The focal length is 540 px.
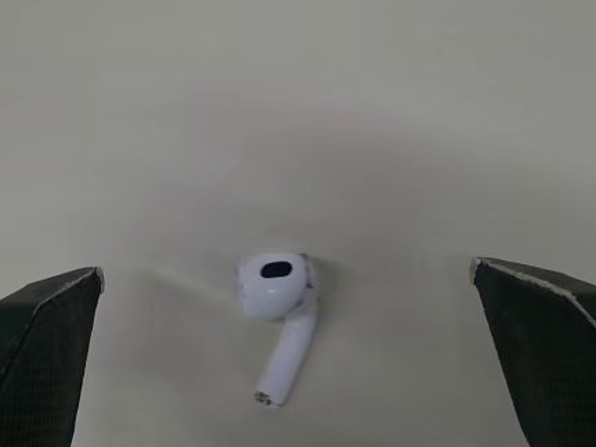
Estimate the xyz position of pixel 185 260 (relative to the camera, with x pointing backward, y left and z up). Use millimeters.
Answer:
(-118, 25, -8)

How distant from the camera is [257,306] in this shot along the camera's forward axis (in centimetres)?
10.9

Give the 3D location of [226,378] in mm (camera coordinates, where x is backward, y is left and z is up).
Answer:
(-111, 15, -32)

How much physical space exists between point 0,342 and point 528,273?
0.264ft

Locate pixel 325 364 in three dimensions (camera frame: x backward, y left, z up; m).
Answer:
(-0.113, -0.005, -0.029)

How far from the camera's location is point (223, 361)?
112 millimetres

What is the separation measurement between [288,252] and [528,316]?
0.05m

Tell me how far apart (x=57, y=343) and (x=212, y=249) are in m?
0.05

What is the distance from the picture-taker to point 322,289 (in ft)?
0.39

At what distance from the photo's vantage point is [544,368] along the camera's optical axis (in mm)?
83

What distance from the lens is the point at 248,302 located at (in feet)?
0.36

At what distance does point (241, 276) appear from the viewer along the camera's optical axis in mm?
117

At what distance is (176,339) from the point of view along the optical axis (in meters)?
0.11

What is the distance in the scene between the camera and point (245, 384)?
4.37 inches

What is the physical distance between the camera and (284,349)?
0.369 feet
